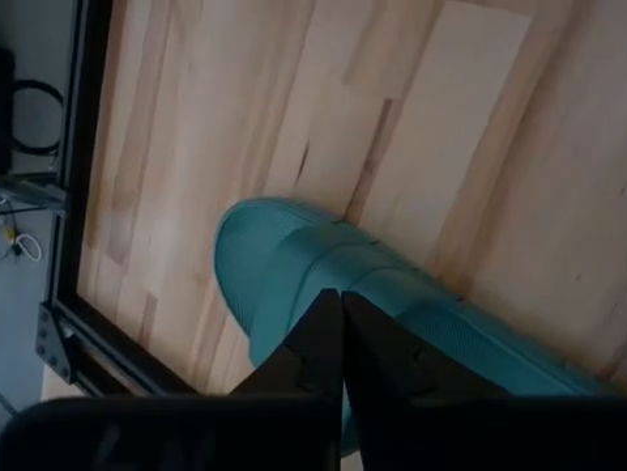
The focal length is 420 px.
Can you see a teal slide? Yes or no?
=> yes
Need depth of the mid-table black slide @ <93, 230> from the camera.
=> no mid-table black slide visible
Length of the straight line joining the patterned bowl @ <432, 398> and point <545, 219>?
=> can't see any patterned bowl
